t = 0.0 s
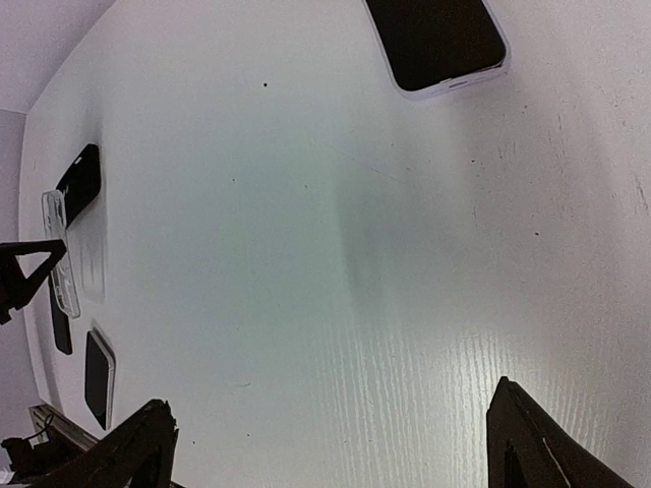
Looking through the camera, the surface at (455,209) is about 18.5 centimeters away.
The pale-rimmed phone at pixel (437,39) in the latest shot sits 17.4 centimeters from the camera.
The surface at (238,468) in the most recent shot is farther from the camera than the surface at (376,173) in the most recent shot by 6.2 centimeters.
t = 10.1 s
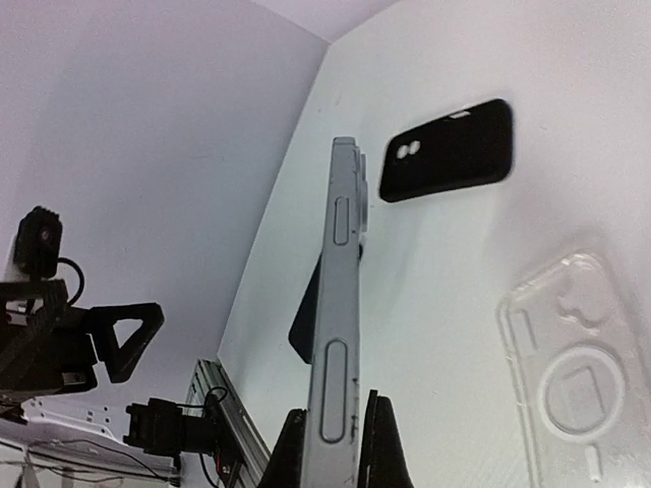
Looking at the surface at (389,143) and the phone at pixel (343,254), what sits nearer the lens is the phone at pixel (343,254).
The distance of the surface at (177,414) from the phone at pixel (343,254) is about 49.5 centimeters.
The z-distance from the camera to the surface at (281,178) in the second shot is 66.2 centimeters.
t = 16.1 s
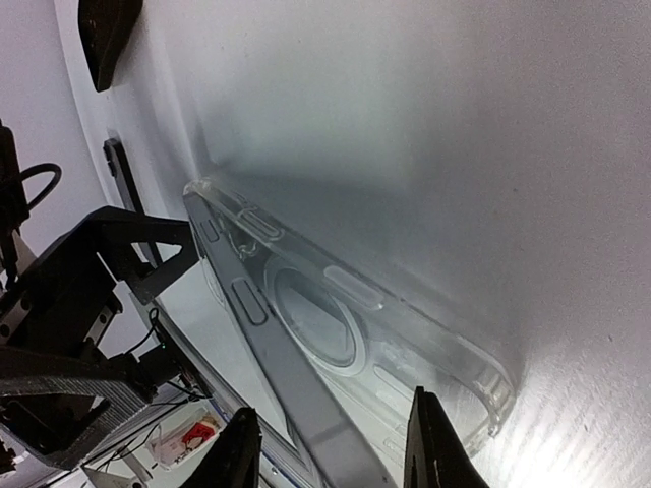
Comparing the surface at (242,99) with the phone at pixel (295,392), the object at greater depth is the surface at (242,99).
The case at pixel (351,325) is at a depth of 11.4 centimeters.
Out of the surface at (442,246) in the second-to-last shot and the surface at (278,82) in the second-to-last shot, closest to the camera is the surface at (442,246) in the second-to-last shot.
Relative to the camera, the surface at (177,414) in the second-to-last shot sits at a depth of 45.8 centimeters.
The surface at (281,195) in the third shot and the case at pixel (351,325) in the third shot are 4.9 centimeters apart.
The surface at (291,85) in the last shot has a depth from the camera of 8.6 centimeters.
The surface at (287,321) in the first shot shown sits 24.1 centimeters from the camera.
